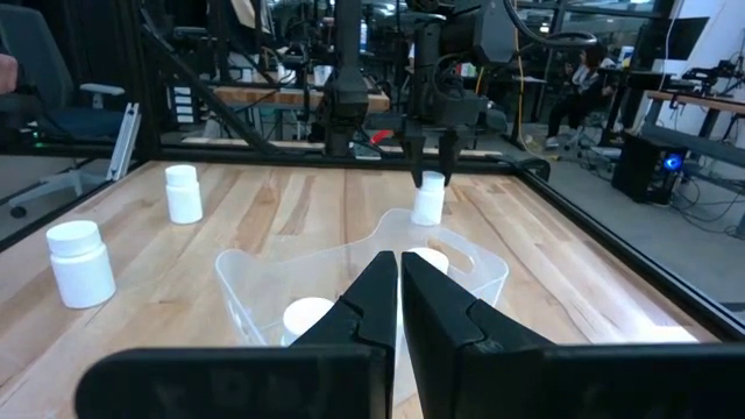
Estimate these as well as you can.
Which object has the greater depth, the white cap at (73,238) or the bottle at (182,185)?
the bottle
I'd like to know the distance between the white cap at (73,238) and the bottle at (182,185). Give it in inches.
6.8 in
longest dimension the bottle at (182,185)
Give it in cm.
7.7 cm
